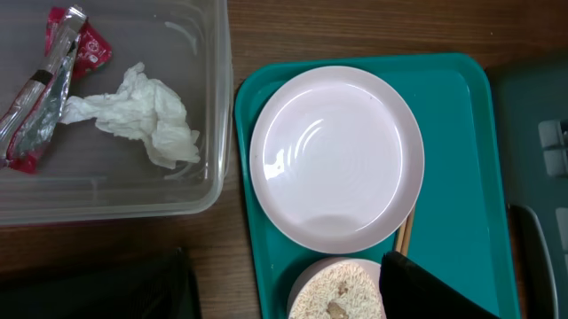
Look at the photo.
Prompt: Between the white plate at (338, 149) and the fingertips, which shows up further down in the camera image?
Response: the fingertips

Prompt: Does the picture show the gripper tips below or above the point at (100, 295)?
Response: above

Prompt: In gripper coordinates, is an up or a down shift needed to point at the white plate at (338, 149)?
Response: down

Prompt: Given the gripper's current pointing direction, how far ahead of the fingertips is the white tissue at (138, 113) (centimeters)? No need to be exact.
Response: 15 centimeters

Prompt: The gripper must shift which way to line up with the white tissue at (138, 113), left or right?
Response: left

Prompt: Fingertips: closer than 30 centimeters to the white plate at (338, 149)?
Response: yes

